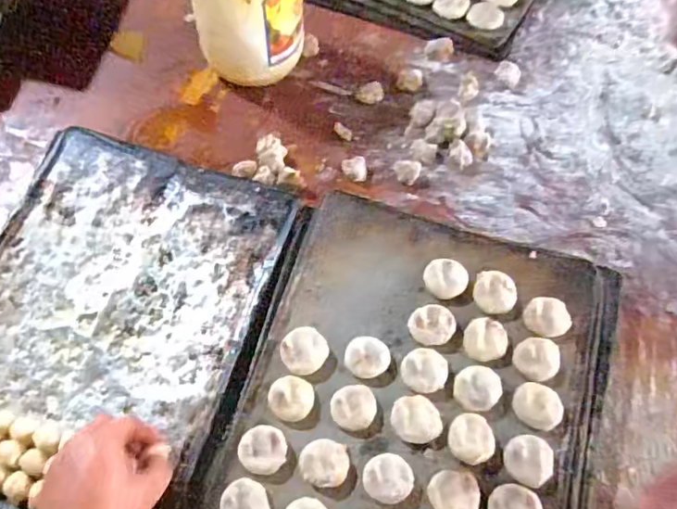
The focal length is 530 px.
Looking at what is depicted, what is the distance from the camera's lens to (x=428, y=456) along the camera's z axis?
1.697 feet

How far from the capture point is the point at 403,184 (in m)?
0.704

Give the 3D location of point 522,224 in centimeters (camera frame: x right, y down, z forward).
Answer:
(23.2, -3.5, 69.1)

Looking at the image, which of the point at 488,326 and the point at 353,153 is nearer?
the point at 488,326

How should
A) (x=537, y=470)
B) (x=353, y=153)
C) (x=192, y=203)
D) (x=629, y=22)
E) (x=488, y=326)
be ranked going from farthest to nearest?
(x=629, y=22) > (x=353, y=153) > (x=192, y=203) > (x=488, y=326) > (x=537, y=470)

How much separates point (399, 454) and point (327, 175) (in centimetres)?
36.0

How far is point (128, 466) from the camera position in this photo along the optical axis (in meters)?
0.436

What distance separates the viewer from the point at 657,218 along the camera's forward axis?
701 millimetres

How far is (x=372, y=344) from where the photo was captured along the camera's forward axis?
22.12 inches

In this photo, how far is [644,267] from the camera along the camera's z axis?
0.664 m

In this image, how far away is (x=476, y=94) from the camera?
0.767m

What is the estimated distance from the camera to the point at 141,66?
77.4 cm

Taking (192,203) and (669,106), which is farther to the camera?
(669,106)

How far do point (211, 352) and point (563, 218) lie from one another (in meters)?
0.469

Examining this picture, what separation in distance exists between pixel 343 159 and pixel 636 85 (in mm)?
427

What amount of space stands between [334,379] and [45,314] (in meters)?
0.350

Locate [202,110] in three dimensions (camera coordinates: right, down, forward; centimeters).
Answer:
(-19.3, -19.9, 75.3)

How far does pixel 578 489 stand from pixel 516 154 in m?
0.423

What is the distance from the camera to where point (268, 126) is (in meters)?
0.749

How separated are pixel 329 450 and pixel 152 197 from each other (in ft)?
1.255

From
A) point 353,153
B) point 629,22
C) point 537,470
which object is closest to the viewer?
point 537,470

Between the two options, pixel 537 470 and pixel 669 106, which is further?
pixel 669 106

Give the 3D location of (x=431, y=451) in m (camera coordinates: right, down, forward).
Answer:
(0.092, 0.198, 0.519)
